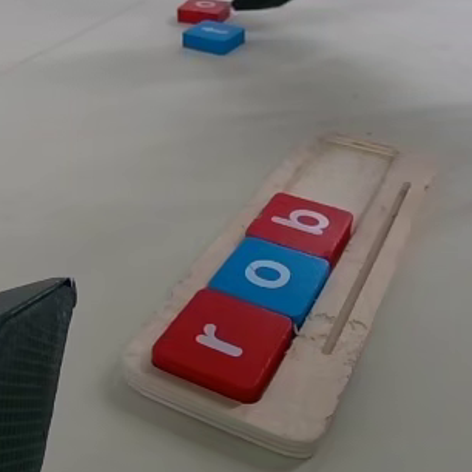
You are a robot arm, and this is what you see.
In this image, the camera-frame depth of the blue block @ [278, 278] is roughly 20 cm.
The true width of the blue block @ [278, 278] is 3 cm.
